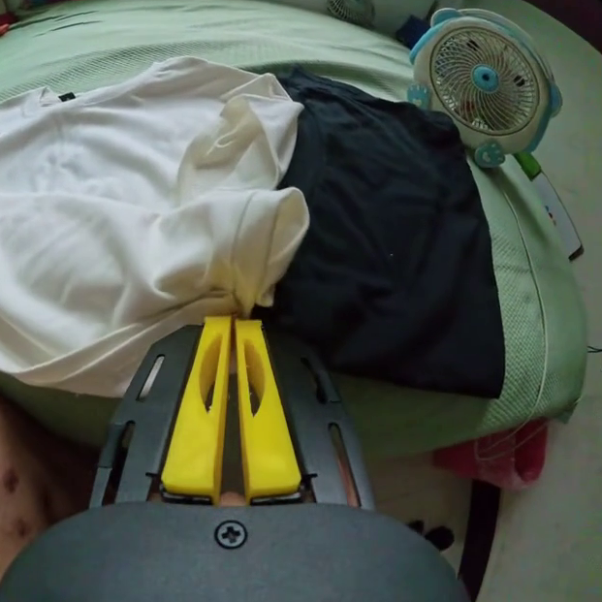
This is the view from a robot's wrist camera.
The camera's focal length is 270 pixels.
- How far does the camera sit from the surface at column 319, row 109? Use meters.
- 0.257 meters
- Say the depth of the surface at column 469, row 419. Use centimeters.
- 25.2 centimeters
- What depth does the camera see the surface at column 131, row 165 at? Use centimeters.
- 19.1 centimeters
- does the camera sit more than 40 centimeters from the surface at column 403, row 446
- no
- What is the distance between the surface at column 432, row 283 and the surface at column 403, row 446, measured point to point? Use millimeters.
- 153 millimeters
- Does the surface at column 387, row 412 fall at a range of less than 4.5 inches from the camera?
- no
